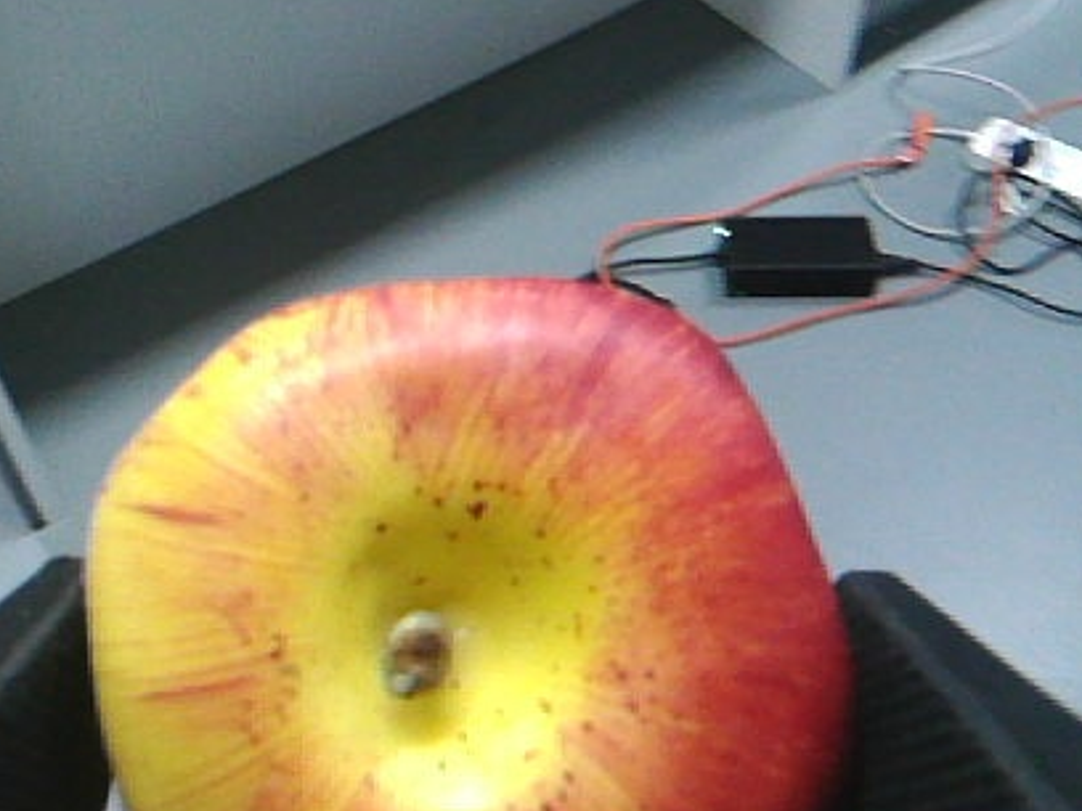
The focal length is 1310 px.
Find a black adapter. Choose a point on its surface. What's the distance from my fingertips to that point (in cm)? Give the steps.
Where the fingertips would meet: pixel (479, 661), depth ≈ 12.0 cm
Black adapter: pixel (775, 255), depth ≈ 149.1 cm
Ahead = object depth - fingertip depth = 149.1 - 12.0 = 137.1 cm
Right of the fingertips ≈ 33.8 cm
Down from the fingertips ≈ -12.1 cm
Straight-line distance = √(ahead² + right² + down²) = √(137.1² + 33.8² + (-12.1)²) = 141.7 cm
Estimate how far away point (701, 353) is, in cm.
11.3
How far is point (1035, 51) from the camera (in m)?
1.813
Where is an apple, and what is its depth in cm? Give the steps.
Position in the image: (473, 671)
Edge pixels: (91, 644), (844, 644)
Span in pixels = 844 - 91 = 753 px
True span ≈ 6.0 cm
Depth = focal length × true span / span in pixels = 1310 × 6.0 / 753 = 10.4 cm
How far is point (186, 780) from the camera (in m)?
0.098
